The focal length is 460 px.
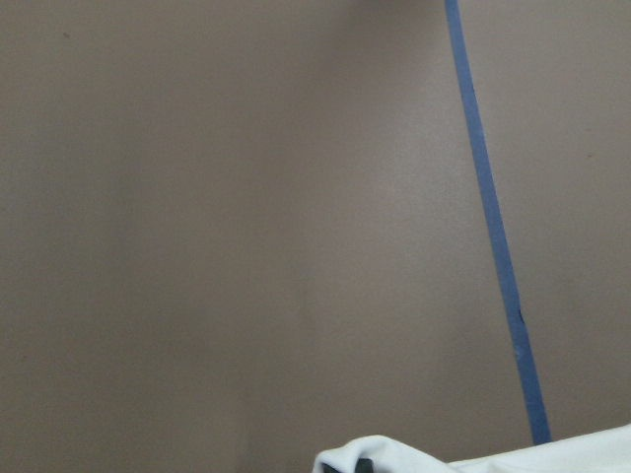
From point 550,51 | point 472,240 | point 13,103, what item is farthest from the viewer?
point 550,51

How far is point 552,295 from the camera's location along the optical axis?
0.869ft

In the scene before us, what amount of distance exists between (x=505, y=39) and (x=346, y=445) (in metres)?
0.30

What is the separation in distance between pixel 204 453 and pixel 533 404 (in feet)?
0.56

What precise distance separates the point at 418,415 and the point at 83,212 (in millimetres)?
221

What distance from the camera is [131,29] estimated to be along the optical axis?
32.4cm

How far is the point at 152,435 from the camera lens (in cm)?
22.9

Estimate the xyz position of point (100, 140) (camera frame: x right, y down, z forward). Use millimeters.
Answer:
(-136, -62, 289)

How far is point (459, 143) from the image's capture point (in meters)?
0.30

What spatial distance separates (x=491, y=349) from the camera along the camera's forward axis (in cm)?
25.1

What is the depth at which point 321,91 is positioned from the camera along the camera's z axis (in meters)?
0.31

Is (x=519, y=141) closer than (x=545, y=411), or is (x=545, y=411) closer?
(x=545, y=411)

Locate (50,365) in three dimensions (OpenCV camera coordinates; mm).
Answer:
(-138, 66, 239)

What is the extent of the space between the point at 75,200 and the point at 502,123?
27.6 cm

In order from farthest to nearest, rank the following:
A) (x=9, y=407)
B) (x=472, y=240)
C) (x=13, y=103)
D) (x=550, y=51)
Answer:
(x=550, y=51), (x=13, y=103), (x=472, y=240), (x=9, y=407)

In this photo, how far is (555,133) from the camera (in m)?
0.31

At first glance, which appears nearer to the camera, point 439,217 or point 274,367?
point 274,367

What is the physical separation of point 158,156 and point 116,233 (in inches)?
2.17

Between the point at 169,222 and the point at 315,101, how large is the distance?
0.406ft

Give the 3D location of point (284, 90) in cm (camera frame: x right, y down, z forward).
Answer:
(-2.1, -10.0, 30.9)

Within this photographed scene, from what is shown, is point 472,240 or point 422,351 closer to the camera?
point 422,351

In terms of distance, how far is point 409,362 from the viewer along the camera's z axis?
9.73 inches

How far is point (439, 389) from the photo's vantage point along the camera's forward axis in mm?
242
